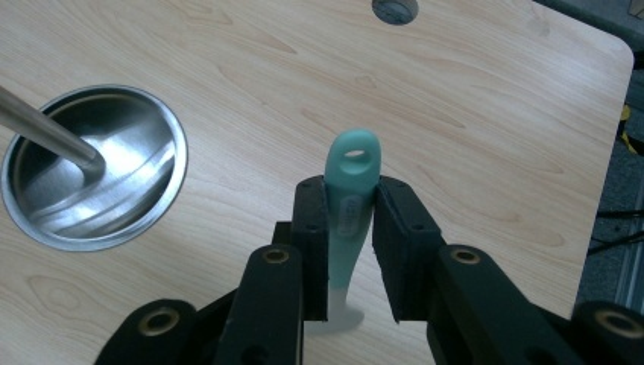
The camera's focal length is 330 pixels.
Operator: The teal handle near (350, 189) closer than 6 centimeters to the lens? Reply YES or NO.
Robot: NO
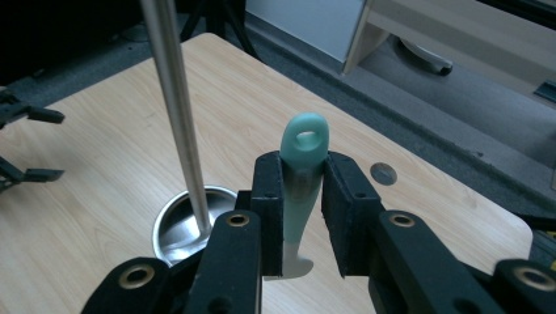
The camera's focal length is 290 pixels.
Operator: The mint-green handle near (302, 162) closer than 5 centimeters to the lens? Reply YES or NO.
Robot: NO
